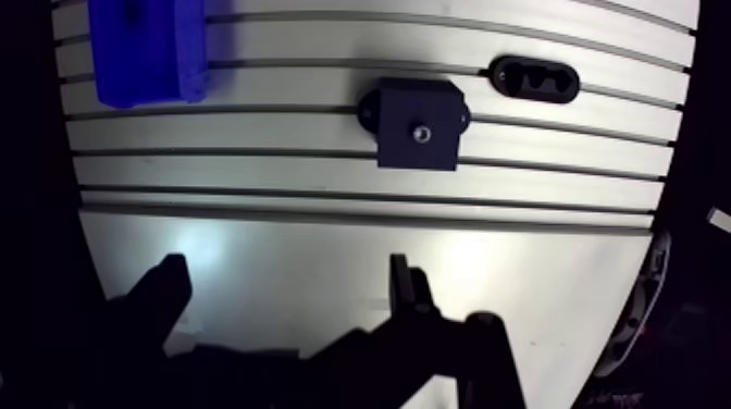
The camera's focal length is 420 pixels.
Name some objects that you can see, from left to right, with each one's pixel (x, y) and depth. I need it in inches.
- blue plastic bin: [145, 51]; 15.6 in
- black oval plastic part: [369, 107]; 16.3 in
- dark blue square block: [421, 122]; 14.3 in
- black oval plastic part: [513, 76]; 15.5 in

